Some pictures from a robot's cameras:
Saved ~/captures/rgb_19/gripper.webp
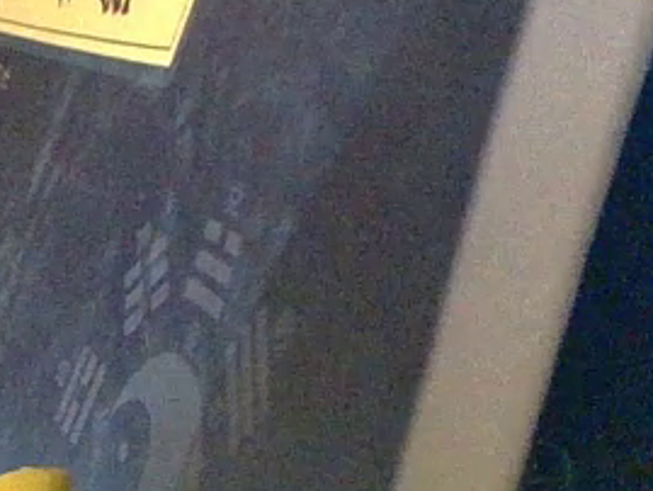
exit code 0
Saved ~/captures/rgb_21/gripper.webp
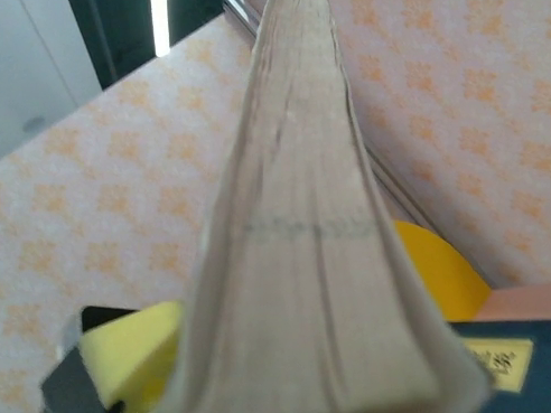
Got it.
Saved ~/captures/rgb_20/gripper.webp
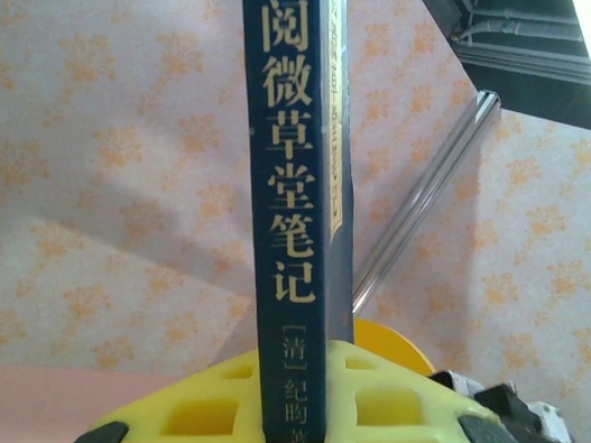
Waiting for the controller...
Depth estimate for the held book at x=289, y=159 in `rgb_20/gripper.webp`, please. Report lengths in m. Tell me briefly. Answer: It's 0.054 metres away.
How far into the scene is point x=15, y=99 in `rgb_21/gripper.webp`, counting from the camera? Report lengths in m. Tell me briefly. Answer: 2.437 metres or so.
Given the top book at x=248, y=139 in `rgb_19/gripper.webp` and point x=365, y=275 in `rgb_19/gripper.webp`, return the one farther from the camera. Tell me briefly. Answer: The top book at x=248, y=139 in `rgb_19/gripper.webp` is further away.
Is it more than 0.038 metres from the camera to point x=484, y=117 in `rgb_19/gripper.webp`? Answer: yes
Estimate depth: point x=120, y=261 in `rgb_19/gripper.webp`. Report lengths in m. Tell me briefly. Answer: That's 0.111 metres.
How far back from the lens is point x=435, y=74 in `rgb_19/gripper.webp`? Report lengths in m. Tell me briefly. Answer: About 0.070 metres.
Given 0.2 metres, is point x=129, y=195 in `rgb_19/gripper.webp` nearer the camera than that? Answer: yes
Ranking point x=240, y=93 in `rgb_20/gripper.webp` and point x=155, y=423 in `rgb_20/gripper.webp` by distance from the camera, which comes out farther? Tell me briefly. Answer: Point x=240, y=93 in `rgb_20/gripper.webp` is further away.
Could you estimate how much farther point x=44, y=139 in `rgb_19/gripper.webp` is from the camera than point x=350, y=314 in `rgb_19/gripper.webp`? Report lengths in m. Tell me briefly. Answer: Around 0.071 metres, I think.
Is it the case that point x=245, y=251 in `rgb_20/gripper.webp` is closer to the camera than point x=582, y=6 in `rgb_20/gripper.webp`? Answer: yes
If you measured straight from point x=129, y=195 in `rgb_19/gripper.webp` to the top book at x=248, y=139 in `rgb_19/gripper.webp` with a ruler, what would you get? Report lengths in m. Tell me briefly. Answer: About 0.026 metres, straight-line.
